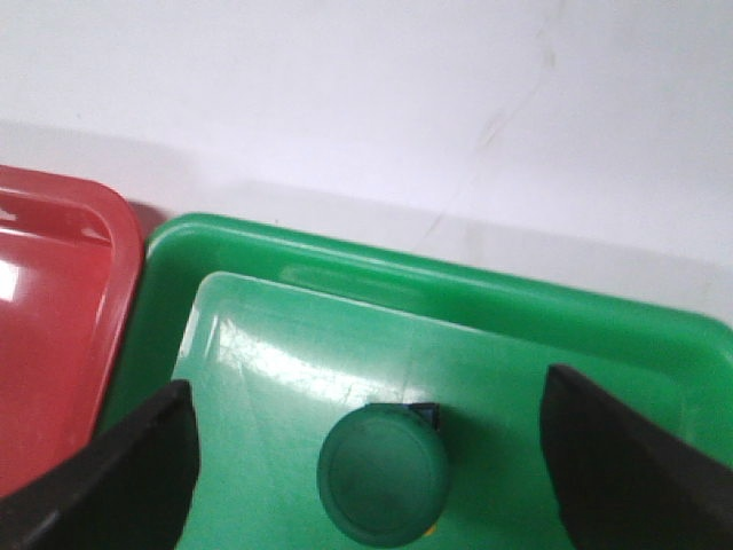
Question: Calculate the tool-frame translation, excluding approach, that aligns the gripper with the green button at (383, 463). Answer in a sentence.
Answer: The sideways and vertical offset from the gripper's axis to the green button at (383, 463) is 0.2 centimetres to the right and 3.8 centimetres down.

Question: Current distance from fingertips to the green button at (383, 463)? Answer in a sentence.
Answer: Right now, the green button at (383, 463) is 4.9 centimetres from the gripper tips.

